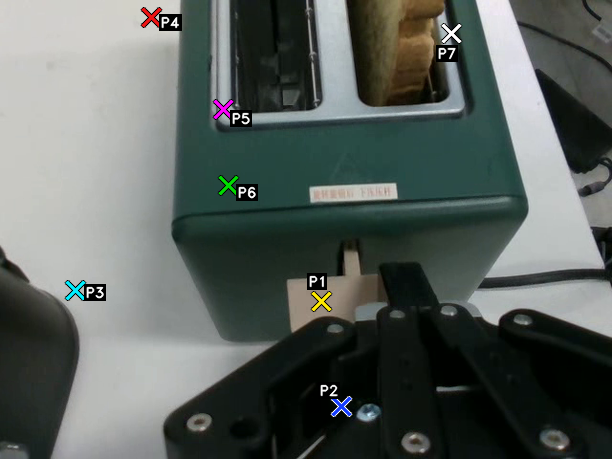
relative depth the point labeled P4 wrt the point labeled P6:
25.4 centimeters
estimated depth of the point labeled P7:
22.8 centimeters
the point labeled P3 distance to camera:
34.9 centimeters
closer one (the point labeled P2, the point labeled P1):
The point labeled P2
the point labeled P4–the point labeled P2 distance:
38.9 centimeters
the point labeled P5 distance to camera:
20.5 centimeters
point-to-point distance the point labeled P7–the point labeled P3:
25.6 centimeters
